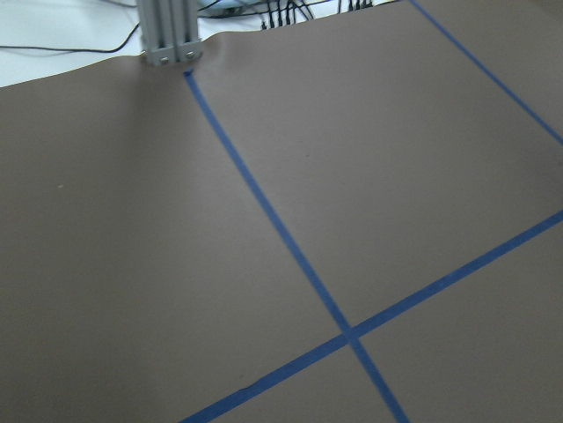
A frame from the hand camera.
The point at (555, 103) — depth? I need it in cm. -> 56.3 centimetres
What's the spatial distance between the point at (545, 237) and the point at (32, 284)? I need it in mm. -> 505 millimetres
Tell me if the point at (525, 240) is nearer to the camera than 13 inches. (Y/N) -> N
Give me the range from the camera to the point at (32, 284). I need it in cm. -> 34.3 centimetres
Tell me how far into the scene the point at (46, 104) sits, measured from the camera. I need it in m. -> 0.444 metres
